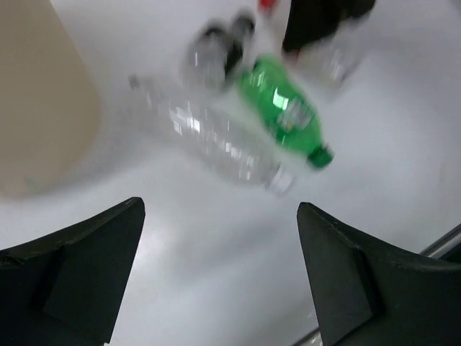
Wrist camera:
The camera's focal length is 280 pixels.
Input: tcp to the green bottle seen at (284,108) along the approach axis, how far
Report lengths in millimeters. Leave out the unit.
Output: 192
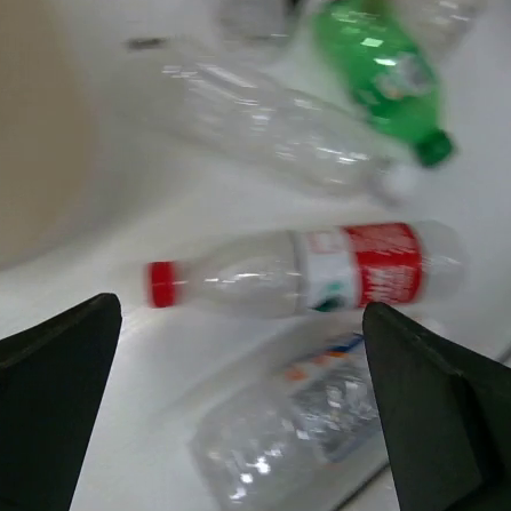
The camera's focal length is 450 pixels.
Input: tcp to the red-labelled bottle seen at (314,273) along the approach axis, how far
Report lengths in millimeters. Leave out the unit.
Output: 101
